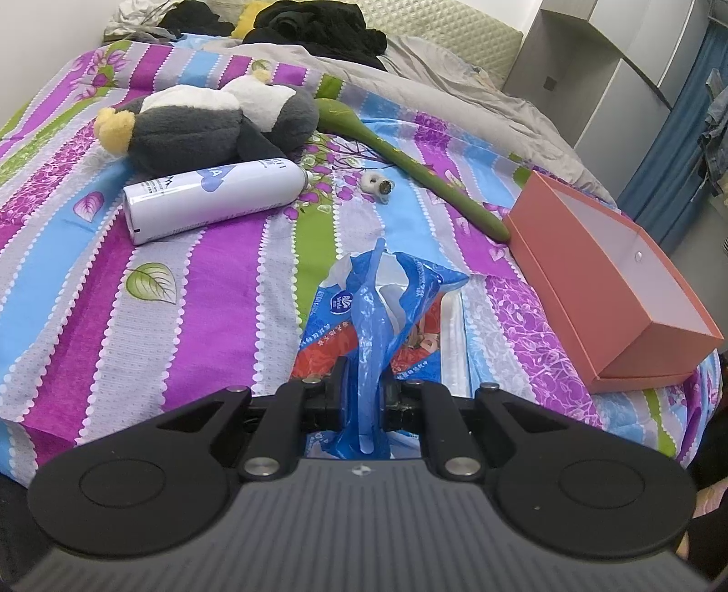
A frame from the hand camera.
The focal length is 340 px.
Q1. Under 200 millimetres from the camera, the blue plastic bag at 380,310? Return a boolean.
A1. true

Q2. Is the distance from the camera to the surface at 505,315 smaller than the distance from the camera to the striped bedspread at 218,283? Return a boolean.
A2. false

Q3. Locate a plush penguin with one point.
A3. 204,122

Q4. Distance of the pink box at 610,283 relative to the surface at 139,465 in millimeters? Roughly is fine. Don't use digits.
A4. three hundred ninety-six millimetres

